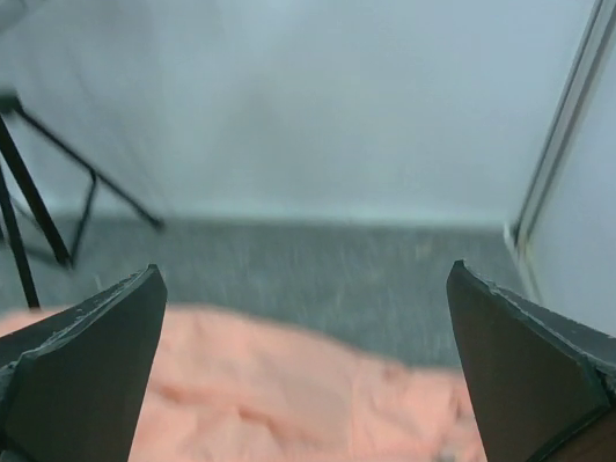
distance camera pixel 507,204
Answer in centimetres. 81.3 centimetres.
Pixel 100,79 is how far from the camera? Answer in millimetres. 720 millimetres.
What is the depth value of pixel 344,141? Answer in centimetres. 75.8 centimetres.
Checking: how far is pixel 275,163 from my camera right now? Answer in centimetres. 79.6 centimetres.
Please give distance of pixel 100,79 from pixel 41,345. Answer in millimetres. 722 millimetres.
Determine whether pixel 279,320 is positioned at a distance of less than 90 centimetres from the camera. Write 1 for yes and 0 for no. 1
